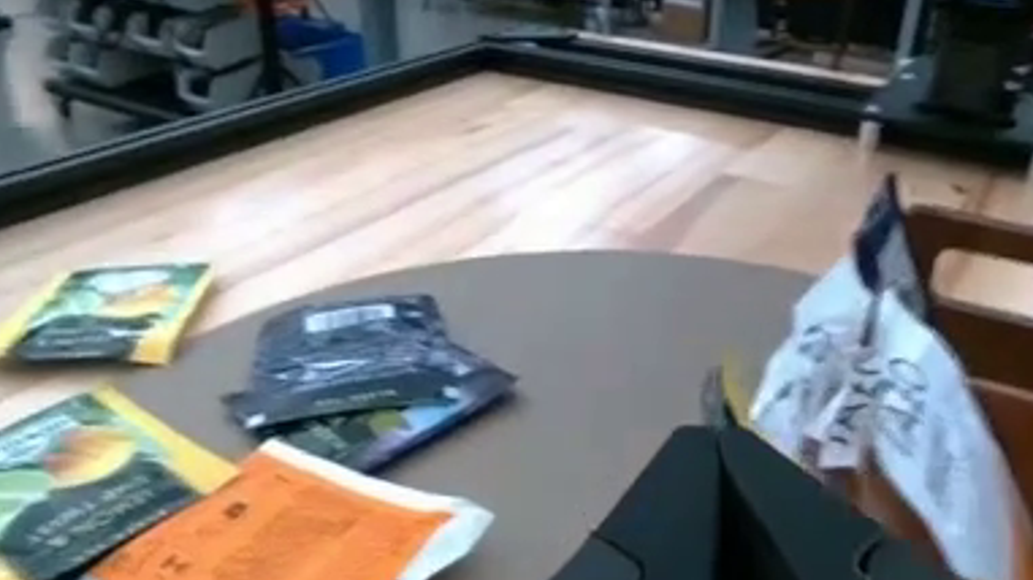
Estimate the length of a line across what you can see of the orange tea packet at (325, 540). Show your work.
Actual size ≈ 8.7 cm
Edges: (134, 540), (475, 540)
Apparent size = 475 - 134 = 341 px
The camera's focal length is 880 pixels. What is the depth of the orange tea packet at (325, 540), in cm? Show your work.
Depth = focal length × actual size / apparent size = 880 × 8.7 / 341 = 22.5 cm
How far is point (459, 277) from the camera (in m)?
0.374
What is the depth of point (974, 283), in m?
0.399
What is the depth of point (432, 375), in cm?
29.5
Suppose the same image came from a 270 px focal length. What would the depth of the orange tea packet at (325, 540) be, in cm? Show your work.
Depth = focal length × actual size / apparent size = 270 × 8.7 / 341 = 6.9 cm
